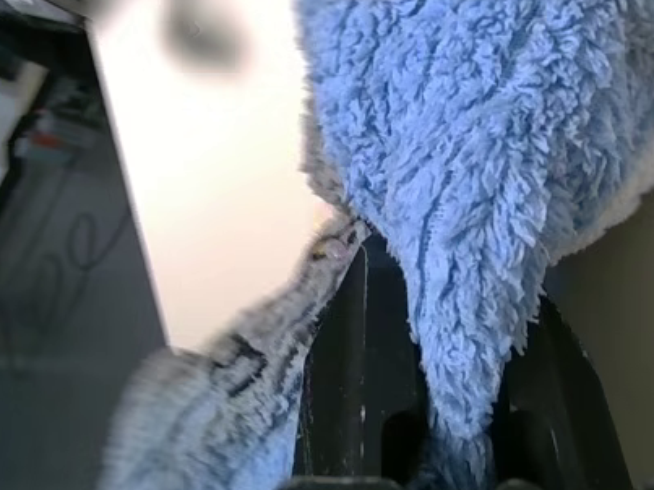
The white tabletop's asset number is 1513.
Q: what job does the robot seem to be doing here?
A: handling or folding a cloth
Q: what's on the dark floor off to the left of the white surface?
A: A loop of dark cable is lying on the floor.
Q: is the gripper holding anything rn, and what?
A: Yes, it has a fluffy blue fabric pinched between its black fingers.
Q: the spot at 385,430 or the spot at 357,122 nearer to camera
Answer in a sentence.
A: The spot at 385,430 is closest.
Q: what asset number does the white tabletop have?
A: 1513
